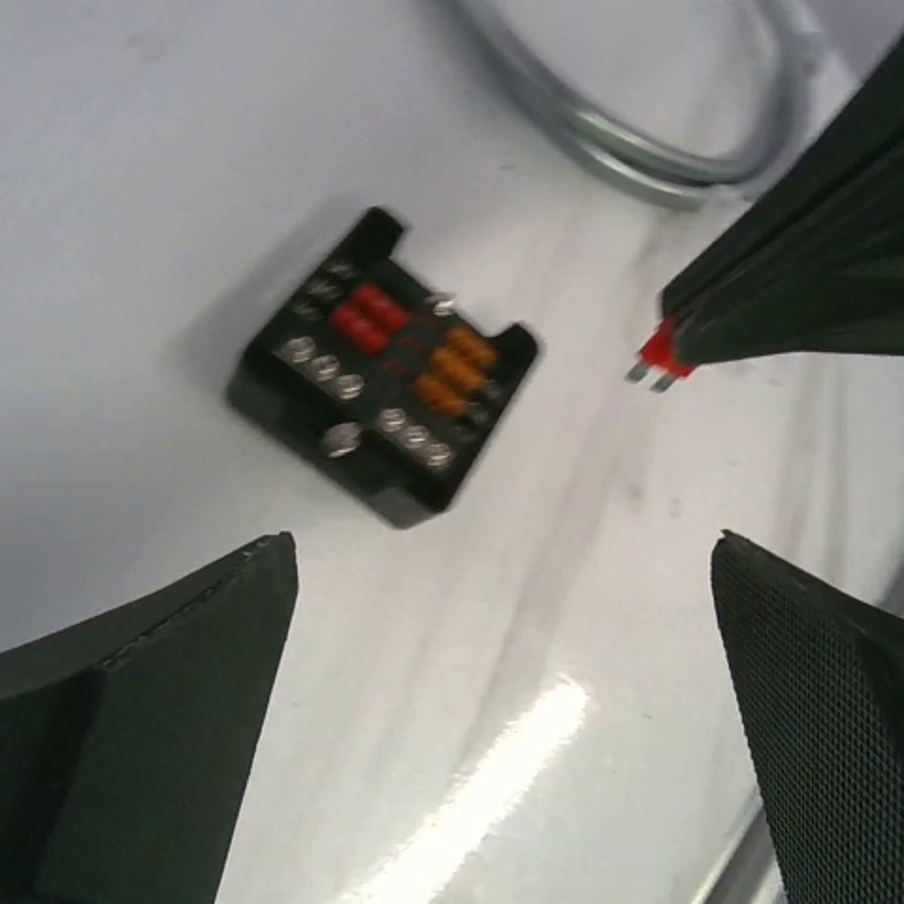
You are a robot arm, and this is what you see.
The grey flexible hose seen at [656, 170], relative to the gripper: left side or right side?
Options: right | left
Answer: right
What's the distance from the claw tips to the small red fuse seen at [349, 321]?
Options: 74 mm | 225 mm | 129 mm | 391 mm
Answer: 129 mm
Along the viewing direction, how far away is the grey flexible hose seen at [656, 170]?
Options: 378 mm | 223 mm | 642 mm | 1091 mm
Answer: 378 mm
